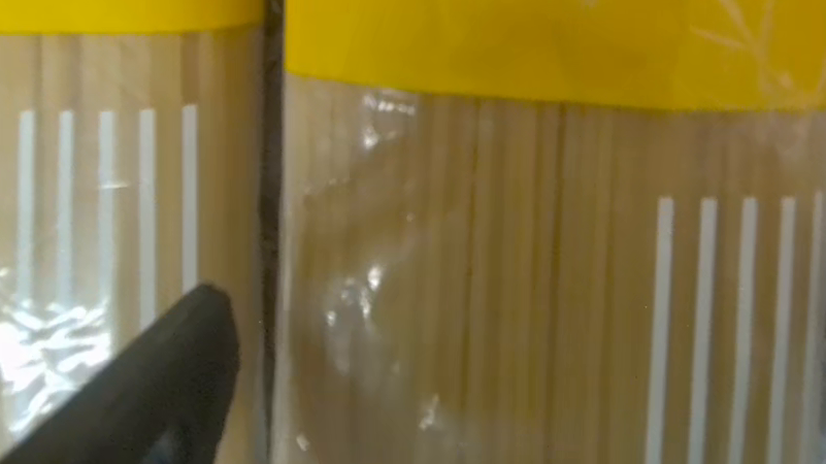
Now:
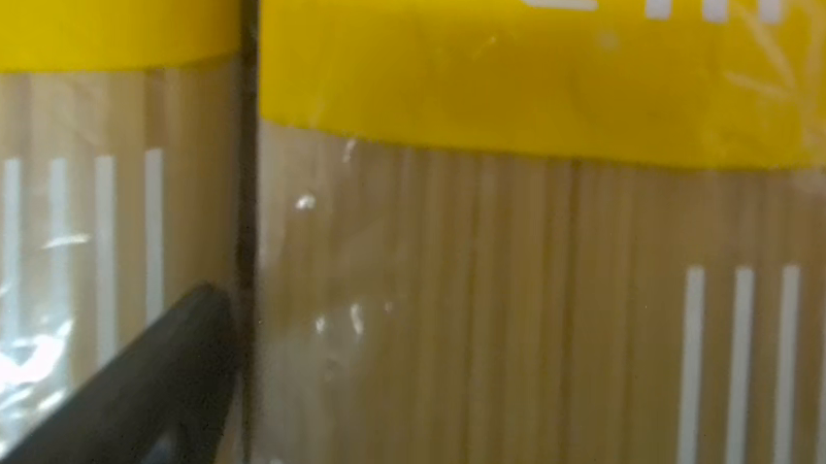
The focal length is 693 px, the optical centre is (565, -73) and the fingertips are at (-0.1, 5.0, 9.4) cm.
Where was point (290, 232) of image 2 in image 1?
[312, 173]
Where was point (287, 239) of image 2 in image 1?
[309, 180]
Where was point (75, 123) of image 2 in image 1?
[121, 79]
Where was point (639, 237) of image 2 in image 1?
[617, 171]
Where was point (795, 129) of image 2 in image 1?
[753, 77]
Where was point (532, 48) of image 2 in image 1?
[523, 6]
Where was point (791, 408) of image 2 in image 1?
[751, 322]
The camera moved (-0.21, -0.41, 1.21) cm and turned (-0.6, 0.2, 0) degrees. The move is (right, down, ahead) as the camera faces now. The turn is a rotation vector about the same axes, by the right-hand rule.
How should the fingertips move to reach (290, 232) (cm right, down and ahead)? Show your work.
Same point in image 1: (312, 173)
Lens distortion: small
Without the rotation = (312, 173) rotated by (0.6, -0.2, 0) degrees = (310, 165)
Disparity in y = 165 - 232 = -67 px
Pixels from centre = 165 - (-73) = 238 px
Depth = (focal length × move down - pixels from centre × move ahead) / disparity = (693 × (-0.41) - 238 × 1.21) / (-67) = (-284.13 - 287.98) / (-67) = -572.11 / (-67) = 8.5 cm
Right of the camera ≈ -3.4 cm
Down from the camera ≈ 3.5 cm
Offset = (right, down, depth) - fingertips = (-3.4, 3.5, 8.5) - (-0.1, 5.0, 9.4) = (-3.3, -1.5, -0.9) cm
If I closed now, would that point be between the fingertips? maybe
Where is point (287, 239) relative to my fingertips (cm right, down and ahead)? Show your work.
Same point in image 1: (309, 180)
Lens distortion: small
Without the rotation = (309, 180) rotated by (0.6, -0.2, 0) degrees = (307, 172)
Disparity in y = 172 - 239 = -67 px
Pixels from centre = 172 - (-73) = 245 px
Depth = (focal length × move down - pixels from centre × move ahead) / disparity = (693 × (-0.41) - 245 × 1.21) / (-67) = (-284.13 - 296.45) / (-67) = -580.58 / (-67) = 8.7 cm
Right of the camera ≈ -3.5 cm
Down from the camera ≈ 3.7 cm
Offset = (right, down, depth) - fingertips = (-3.5, 3.7, 8.7) - (-0.1, 5.0, 9.4) = (-3.4, -1.3, -0.7) cm
If I closed now, would that point be between the fingertips? maybe
